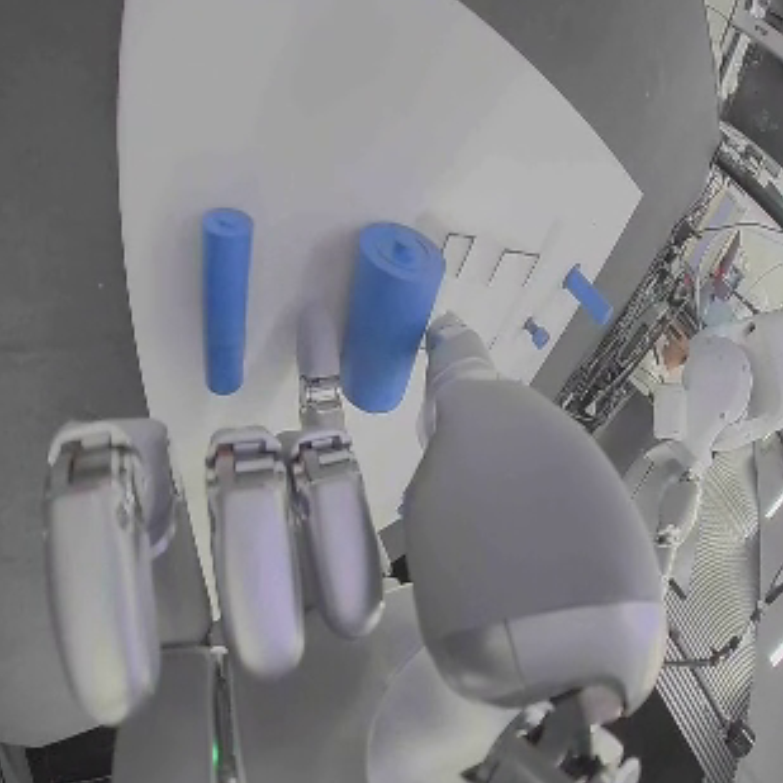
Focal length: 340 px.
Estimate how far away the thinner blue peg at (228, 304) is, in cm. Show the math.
True span ~ 5.1 cm
Endpoints: (228, 209), (228, 394)
Span in pixels = 394 - 209 = 185 px
Distance = focal length * true span / span in pixels = 340 * 5.1 / 185 = 9.4 cm
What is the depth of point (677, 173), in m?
0.329
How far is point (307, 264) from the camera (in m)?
0.119
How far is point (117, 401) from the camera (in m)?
0.103
